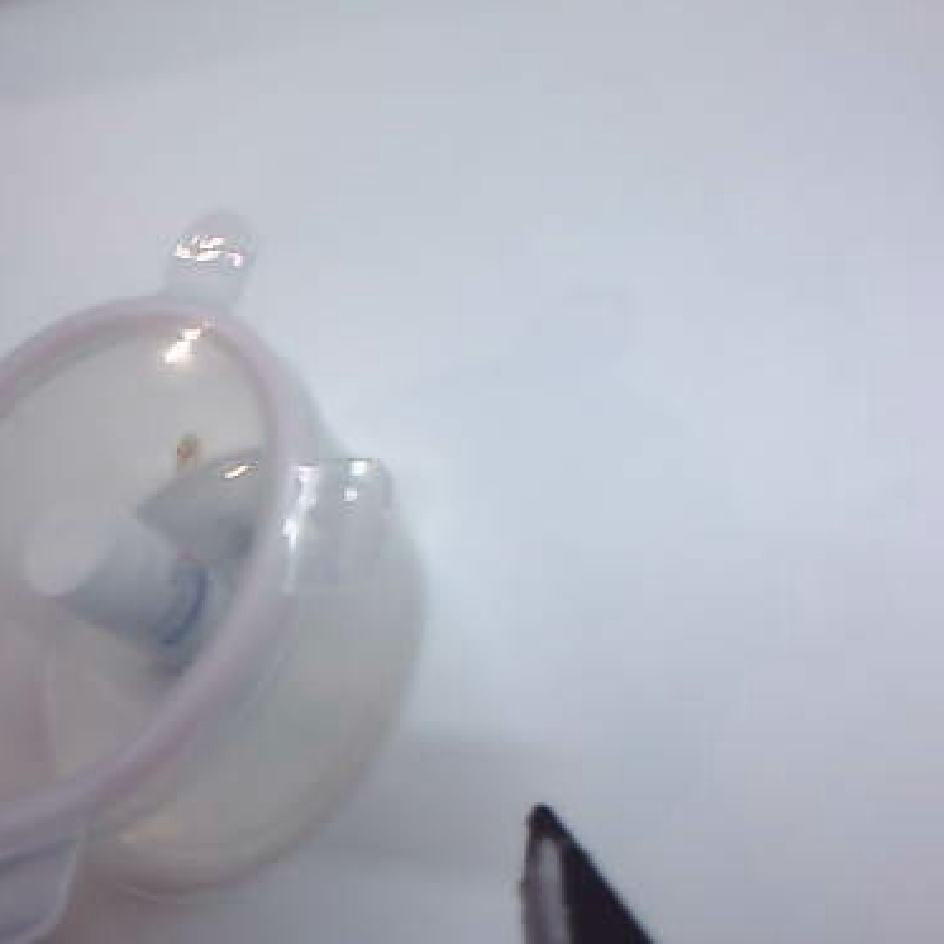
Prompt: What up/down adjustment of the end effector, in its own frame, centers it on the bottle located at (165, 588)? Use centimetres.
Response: For the arm to point straight at the bottle located at (165, 588), its up/down shift in the tool frame is 15.8 centimetres down.

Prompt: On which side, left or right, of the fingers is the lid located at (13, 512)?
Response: Left for the lid located at (13, 512).

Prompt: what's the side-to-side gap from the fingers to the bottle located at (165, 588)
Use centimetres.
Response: Roughly 5.1 centimetres to the left for the bottle located at (165, 588).

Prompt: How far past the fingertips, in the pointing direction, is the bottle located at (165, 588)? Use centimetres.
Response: 19.3 centimetres ahead.

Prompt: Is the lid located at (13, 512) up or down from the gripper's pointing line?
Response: To aim directly at the lid located at (13, 512), the end effector must shift, in its own frame, down.

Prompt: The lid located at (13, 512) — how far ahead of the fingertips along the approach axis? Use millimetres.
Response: 220 millimetres from the fingertips.

